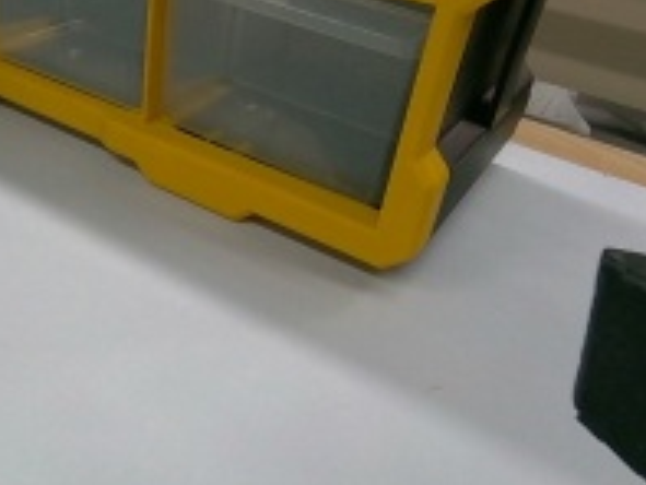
So how far away from us is the cabinet near [286, 191] in this picture? Measure in cm. No need to be exact. 29 cm.
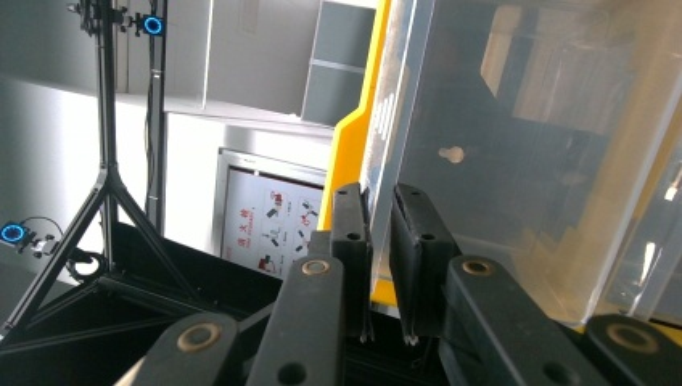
So how far away from us is the drawer near [515, 145] in this picture? Measure in cm. No need to be exact. 11 cm.
